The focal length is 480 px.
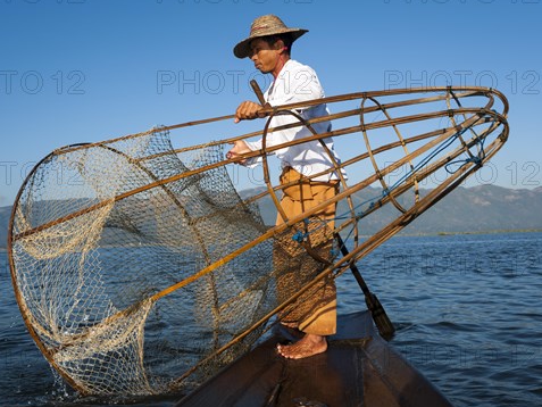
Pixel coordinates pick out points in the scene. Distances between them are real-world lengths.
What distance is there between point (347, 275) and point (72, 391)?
13.1m

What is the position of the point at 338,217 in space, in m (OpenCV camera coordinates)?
(0.52, 0.11, 3.70)

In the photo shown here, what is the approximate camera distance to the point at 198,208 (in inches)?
162

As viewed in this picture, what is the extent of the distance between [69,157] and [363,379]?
2776mm

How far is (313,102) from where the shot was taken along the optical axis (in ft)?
10.9

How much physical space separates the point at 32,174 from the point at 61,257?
0.70 m

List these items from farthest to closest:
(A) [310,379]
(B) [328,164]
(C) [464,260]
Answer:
(C) [464,260], (B) [328,164], (A) [310,379]

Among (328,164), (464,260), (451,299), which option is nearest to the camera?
(328,164)

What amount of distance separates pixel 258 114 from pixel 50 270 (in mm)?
2171

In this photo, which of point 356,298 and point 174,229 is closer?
point 174,229

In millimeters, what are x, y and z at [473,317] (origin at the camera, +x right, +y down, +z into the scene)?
(3344, 1887, 7928)

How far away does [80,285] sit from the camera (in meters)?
3.80

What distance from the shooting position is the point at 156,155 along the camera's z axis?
3.85 metres

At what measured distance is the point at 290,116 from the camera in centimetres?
377

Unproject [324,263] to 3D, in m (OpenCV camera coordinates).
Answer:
(0.41, 0.45, 3.65)

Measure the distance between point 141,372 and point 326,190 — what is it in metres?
2.02

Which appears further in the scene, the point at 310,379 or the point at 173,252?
the point at 173,252

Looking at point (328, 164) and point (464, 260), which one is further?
point (464, 260)

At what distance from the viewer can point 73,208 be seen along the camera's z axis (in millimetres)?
3916

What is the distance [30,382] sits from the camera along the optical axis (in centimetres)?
490

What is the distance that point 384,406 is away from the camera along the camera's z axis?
8.54ft

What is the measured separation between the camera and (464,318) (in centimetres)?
784

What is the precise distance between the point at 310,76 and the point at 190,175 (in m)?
1.19
